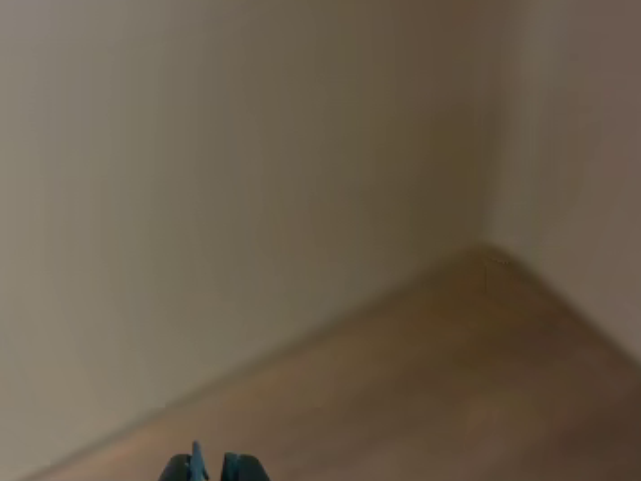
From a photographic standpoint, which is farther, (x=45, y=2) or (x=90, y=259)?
(x=90, y=259)

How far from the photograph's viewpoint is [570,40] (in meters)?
0.444

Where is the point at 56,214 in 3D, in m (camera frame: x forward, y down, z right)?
(0.398, -0.019, -0.191)

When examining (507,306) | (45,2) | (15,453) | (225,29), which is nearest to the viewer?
(45,2)

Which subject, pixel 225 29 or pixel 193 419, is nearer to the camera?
pixel 225 29

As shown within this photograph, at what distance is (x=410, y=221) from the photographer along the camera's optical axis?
1.995 feet

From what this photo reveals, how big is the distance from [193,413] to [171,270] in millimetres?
180

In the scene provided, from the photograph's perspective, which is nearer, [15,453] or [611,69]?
[611,69]

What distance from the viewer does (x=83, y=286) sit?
44.7 cm

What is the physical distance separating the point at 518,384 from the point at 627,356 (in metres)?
0.091

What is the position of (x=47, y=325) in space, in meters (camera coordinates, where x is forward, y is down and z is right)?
(0.450, 0.071, -0.226)

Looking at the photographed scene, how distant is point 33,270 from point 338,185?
0.267 meters

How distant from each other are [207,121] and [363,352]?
0.305m

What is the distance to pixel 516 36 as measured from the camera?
0.486 meters

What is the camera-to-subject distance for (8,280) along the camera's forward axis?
407 millimetres

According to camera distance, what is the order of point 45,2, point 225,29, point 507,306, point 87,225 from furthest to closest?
1. point 507,306
2. point 87,225
3. point 225,29
4. point 45,2

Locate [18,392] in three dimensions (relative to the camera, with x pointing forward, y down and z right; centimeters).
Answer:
(47.5, 13.5, -26.7)

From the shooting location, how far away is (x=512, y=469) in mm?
517

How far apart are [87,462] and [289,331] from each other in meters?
0.250

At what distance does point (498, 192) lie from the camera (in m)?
0.601

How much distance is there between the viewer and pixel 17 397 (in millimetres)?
478

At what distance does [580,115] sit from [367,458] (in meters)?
0.328

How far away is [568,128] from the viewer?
1.579 ft
